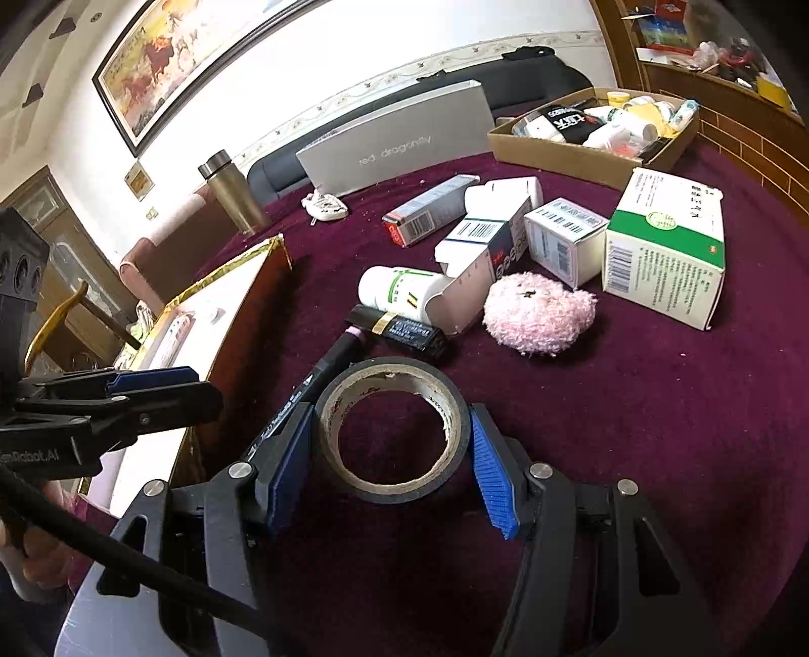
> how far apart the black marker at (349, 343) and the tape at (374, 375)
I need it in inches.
2.9
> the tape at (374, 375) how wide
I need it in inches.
2.2
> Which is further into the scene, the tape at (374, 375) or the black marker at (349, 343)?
black marker
